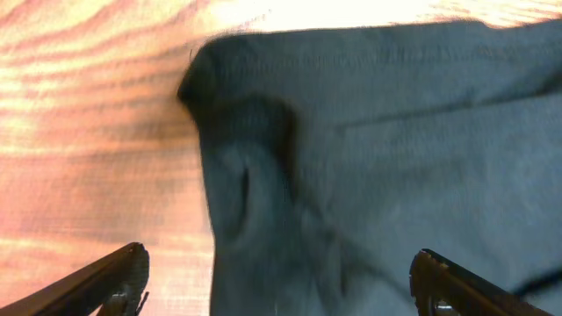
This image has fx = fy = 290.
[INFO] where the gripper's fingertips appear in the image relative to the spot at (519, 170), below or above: Below
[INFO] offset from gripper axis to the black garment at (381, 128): Right 0.056 metres / up 0.018 metres
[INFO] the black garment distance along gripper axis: 0.078 metres
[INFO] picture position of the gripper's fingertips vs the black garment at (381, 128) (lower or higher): Lower
